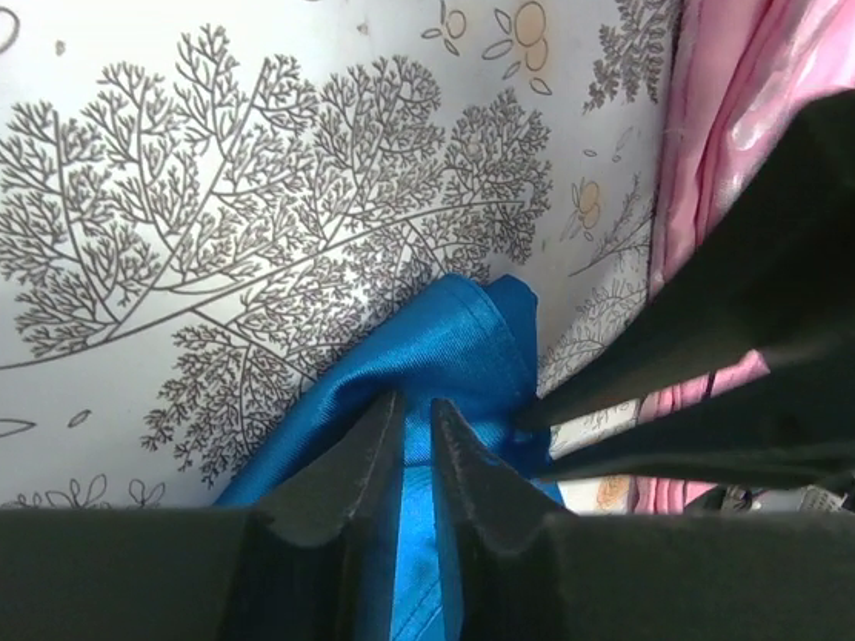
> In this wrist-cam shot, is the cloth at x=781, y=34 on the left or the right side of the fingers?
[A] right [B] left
A
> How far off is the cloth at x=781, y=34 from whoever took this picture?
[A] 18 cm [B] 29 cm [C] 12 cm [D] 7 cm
A
